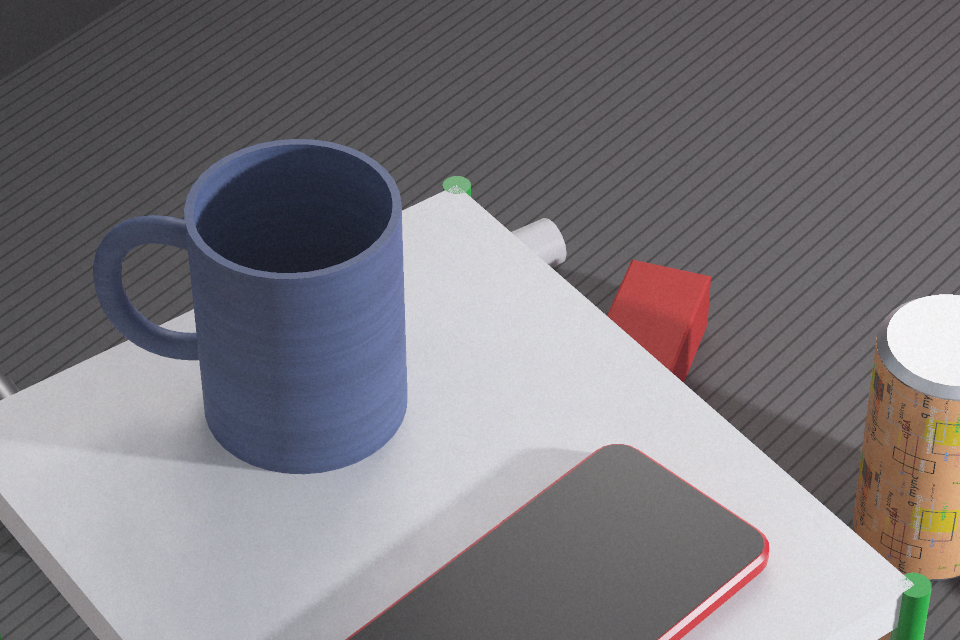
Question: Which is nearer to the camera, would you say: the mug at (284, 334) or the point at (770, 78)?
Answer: the mug at (284, 334)

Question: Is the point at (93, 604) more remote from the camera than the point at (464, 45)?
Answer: nope

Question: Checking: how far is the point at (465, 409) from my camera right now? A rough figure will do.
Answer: 966mm

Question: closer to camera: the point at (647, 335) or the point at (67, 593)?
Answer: the point at (67, 593)

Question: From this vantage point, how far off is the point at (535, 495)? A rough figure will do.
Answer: 934mm

